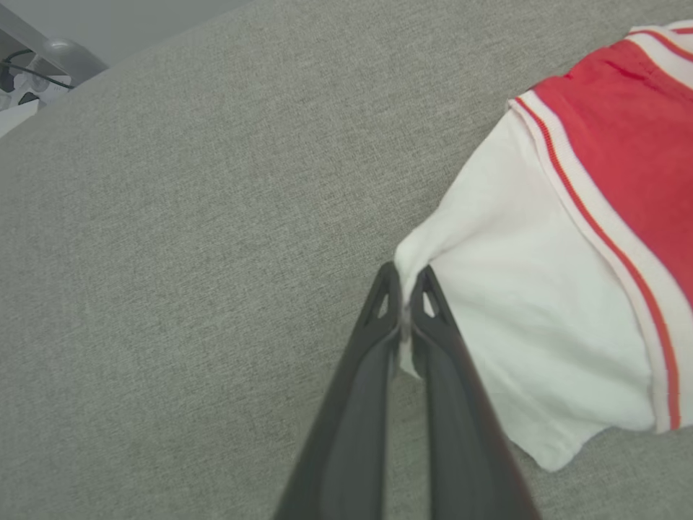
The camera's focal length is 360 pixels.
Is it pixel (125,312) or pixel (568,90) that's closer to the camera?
pixel (568,90)
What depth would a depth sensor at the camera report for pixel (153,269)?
19.8 centimeters
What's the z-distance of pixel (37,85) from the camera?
72.5 centimeters
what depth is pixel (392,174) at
17.3 centimeters
